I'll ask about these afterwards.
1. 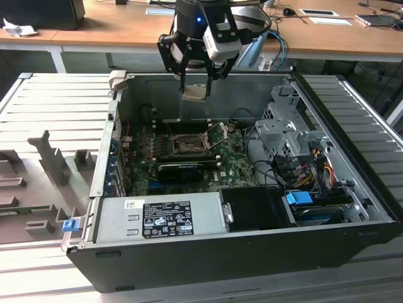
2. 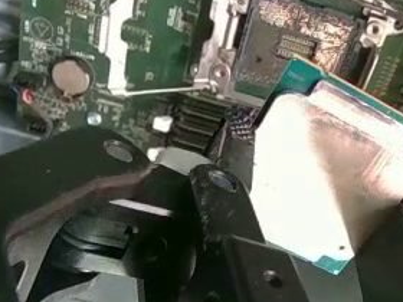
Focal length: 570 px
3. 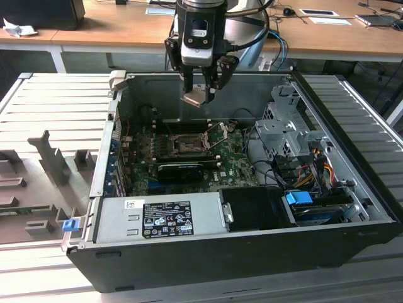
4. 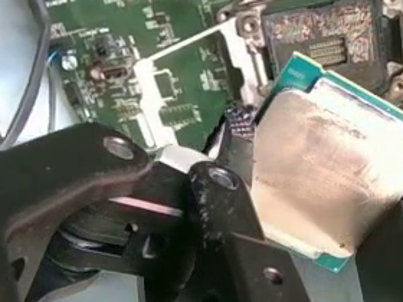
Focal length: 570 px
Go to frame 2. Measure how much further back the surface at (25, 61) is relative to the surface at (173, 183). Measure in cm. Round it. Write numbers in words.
twenty-two centimetres
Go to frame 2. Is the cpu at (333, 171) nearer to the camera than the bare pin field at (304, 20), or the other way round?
the cpu
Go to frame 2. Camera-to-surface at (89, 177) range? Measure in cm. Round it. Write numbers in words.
ten centimetres
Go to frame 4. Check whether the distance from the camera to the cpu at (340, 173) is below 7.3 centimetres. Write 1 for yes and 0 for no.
0
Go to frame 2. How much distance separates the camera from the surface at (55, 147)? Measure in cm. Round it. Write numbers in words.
ten centimetres
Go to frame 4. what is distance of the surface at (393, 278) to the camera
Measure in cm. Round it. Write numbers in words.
thirteen centimetres
